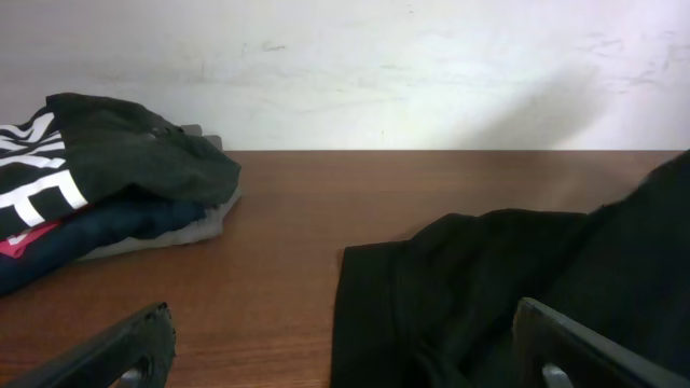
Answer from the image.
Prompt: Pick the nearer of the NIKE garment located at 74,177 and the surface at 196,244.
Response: The NIKE garment located at 74,177, I think.

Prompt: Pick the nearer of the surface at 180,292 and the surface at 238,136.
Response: The surface at 180,292, I think.

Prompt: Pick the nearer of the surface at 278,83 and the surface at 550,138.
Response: The surface at 278,83, I think.

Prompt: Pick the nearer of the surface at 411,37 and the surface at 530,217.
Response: The surface at 530,217, I think.

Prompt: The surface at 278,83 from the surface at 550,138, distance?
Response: I get 51.8 centimetres.

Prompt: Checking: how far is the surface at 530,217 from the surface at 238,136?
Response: Close to 47.3 centimetres.

